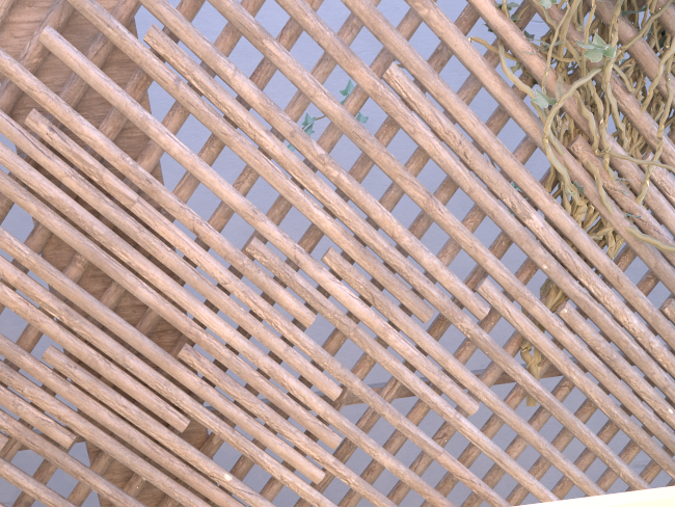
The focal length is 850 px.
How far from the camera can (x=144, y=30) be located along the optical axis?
3.23 meters

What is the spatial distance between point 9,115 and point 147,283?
1.15 feet

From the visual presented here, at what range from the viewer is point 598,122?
6.17 feet

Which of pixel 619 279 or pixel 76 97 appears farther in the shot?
pixel 619 279

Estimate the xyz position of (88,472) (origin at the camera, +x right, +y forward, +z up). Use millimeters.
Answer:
(-497, 1694, -408)

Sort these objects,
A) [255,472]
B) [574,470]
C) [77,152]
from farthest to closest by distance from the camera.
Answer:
1. [255,472]
2. [574,470]
3. [77,152]

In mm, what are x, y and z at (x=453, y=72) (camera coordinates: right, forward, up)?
(391, 3294, 554)

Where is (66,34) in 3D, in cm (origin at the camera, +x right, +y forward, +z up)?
(-47, 179, 35)

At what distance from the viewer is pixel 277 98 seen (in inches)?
128

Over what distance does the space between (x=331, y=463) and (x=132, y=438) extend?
403mm

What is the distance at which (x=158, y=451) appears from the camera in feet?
5.63

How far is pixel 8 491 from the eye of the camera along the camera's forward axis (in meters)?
3.19

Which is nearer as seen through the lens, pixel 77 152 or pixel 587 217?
pixel 77 152

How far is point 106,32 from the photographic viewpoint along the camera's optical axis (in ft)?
5.65

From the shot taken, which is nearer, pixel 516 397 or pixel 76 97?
pixel 76 97

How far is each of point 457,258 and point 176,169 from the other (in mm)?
1005

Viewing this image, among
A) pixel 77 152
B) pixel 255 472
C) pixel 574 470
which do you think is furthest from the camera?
pixel 255 472

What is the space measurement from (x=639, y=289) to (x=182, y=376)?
39.5 inches

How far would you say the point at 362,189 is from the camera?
1796 millimetres

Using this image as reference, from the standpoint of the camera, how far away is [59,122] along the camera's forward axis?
1760mm

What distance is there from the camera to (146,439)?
1.72m

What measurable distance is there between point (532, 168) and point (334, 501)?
1.37 m

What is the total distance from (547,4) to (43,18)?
2.88 ft
